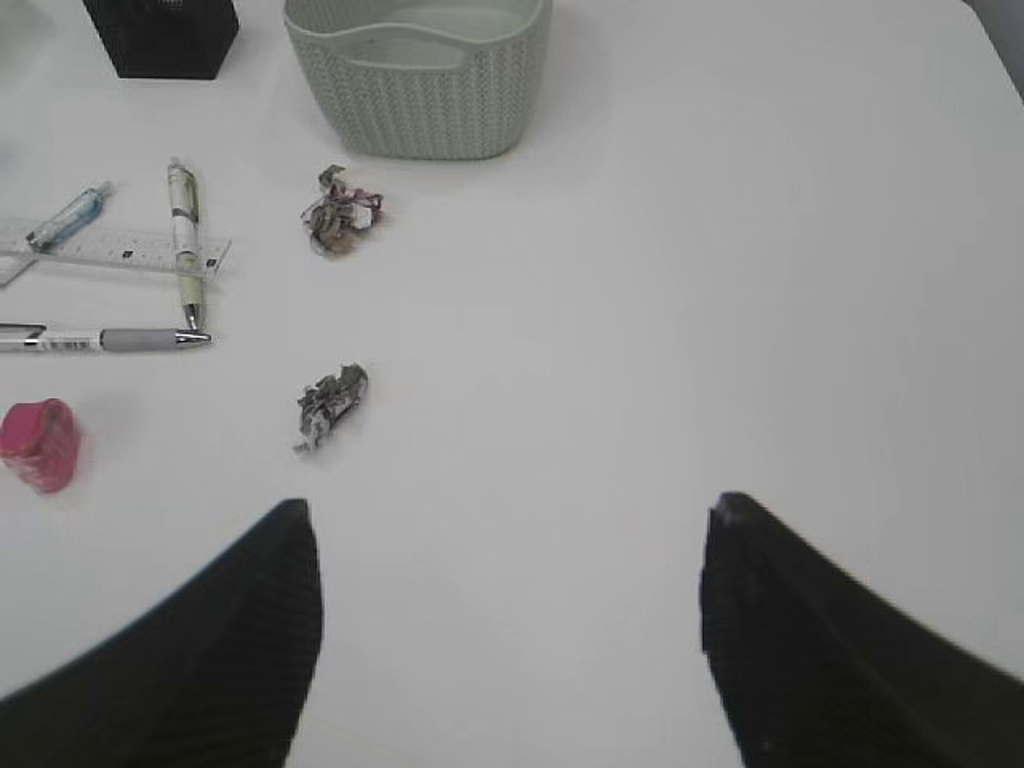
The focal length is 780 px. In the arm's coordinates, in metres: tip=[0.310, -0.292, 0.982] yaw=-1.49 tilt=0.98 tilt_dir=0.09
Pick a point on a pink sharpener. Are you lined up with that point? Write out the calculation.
Pink sharpener: at (37, 444)
Where the gripper would land if it went straight down: (505, 719)
Offset right in the image ≈ -0.212 m
Offset up in the image ≈ 0.117 m
Image right, in the arm's axes = (cos(yaw), sin(yaw)) = (cos(-1.49), sin(-1.49)) = (0.081, -0.997)
Image up, in the arm's axes = (-sin(yaw), cos(yaw)) = (0.997, 0.081)
Move = offset right × image right + offset up × image up = -0.212 × (0.081, -0.997) + 0.117 × (0.997, 0.081) = (0.099, 0.221) m
Target = tip + move = (0.310, -0.292) + (0.099, 0.221) = (0.409, -0.071) m
Distance to move = √(0.099² + 0.221²) = 0.242 m
Lined up (within 0.02 m)? 0.242 ≥ 0.02, so no
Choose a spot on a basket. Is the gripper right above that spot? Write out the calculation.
Basket: at (420, 72)
Where the gripper would land if it went straight down: (505, 719)
Offset right in the image ≈ -0.046 m
Offset up in the image ≈ 0.329 m
Image right, in the arm's axes = (cos(yaw), sin(yaw)) = (cos(-1.49), sin(-1.49)) = (0.081, -0.997)
Image up, in the arm's axes = (-sin(yaw), cos(yaw)) = (0.997, 0.081)
Move = offset right × image right + offset up × image up = -0.046 × (0.081, -0.997) + 0.329 × (0.997, 0.081) = (0.324, 0.073) m
Target = tip + move = (0.310, -0.292) + (0.324, 0.073) = (0.634, -0.219) m
Distance to move = √(0.324² + 0.073²) = 0.332 m
Lined up (within 0.02 m)? 0.332 ≥ 0.02, so no
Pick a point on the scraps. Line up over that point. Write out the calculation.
Scraps: at (328, 399)
Where the gripper would land if it went straight down: (505, 719)
Offset right in the image ≈ -0.086 m
Offset up in the image ≈ 0.144 m
Image right, in the arm's axes = (cos(yaw), sin(yaw)) = (cos(-1.49), sin(-1.49)) = (0.081, -0.997)
Image up, in the arm's axes = (-sin(yaw), cos(yaw)) = (0.997, 0.081)
Move = offset right × image right + offset up × image up = -0.086 × (0.081, -0.997) + 0.144 × (0.997, 0.081) = (0.137, 0.097) m
Target = tip + move = (0.310, -0.292) + (0.137, 0.097) = (0.447, -0.195) m
Distance to move = √(0.137² + 0.097²) = 0.168 m
Lined up already (within 0.02 m)? 0.168 ≥ 0.02, so no
